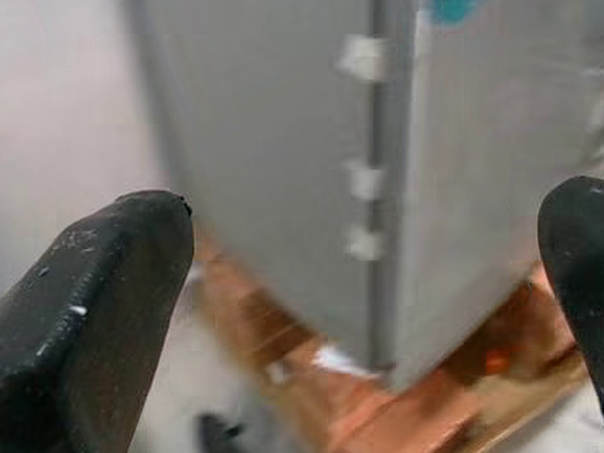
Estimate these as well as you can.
- Which lies at a shorter distance from the camera: point (129, 41) or point (422, 81)?
- Point (422, 81).
- Find the distance between point (522, 416) and the camera.
- Around 84.0cm.
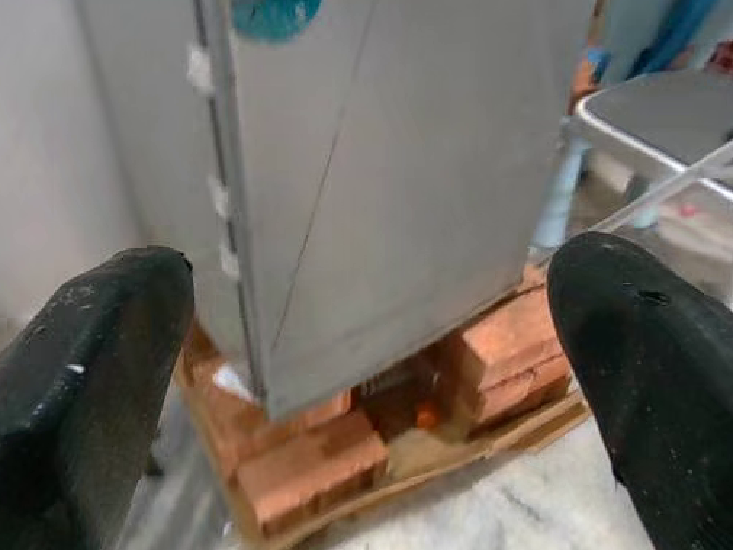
- Which lies at a shorter distance from the camera: point (376, 151) or point (502, 396)?
- Point (376, 151).
- Find the distance between point (386, 170) and the camera.
- Around 57.7cm.
